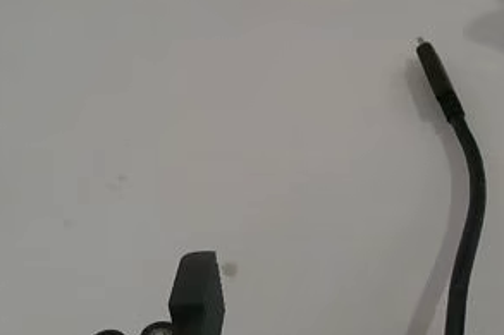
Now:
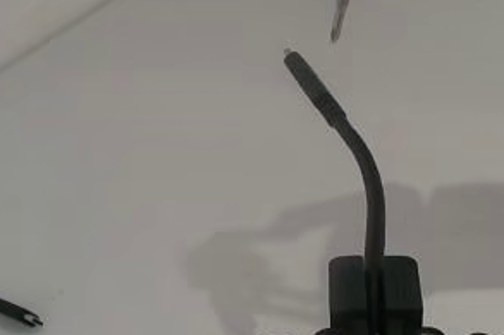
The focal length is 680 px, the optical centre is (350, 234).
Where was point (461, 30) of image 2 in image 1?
out of view
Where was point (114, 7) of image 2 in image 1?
out of view
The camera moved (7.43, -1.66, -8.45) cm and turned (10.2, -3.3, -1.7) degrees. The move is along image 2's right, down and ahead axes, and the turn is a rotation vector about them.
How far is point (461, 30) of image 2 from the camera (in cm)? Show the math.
Match in image 1: out of view, so can't triangulate
Depth by eye ≈ 46.0 cm
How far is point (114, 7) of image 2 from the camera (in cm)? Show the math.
Match in image 1: out of view, so can't triangulate
Depth by eye ≈ 61.8 cm
